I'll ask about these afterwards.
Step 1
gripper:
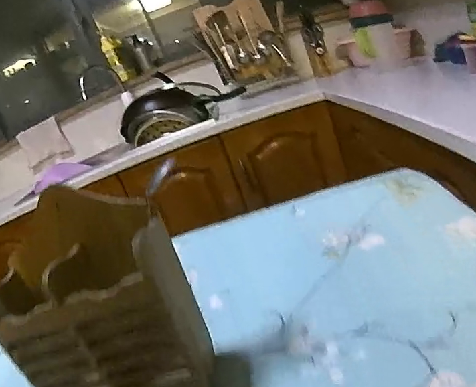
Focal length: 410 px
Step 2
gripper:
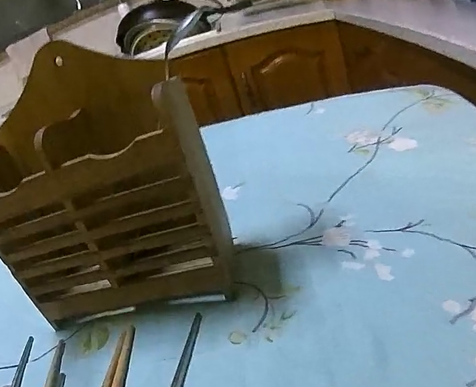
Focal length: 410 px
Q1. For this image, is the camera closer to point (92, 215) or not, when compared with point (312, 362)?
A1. No.

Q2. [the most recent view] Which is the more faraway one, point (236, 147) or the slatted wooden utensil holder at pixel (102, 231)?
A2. Point (236, 147).

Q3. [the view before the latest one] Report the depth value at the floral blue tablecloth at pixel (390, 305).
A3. 31.9 cm.

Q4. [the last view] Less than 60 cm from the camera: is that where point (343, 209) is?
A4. Yes.

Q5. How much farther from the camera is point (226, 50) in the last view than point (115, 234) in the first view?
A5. 89.8 cm.

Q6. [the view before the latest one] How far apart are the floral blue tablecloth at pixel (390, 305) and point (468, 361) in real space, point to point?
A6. 9.2 cm.

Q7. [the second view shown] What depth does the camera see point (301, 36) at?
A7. 118.4 cm.

